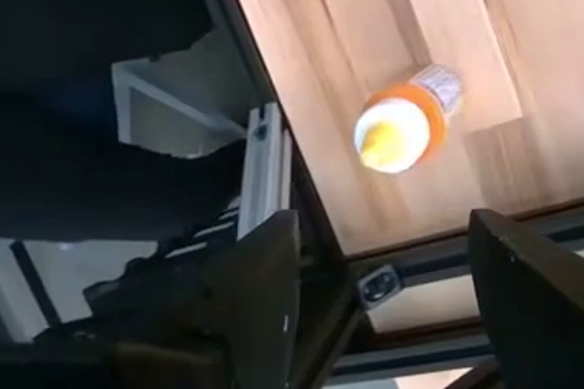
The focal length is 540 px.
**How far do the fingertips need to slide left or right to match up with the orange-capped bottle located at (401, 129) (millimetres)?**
Right 11 mm

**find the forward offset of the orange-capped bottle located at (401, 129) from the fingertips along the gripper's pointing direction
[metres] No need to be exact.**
Approx. 0.09 m

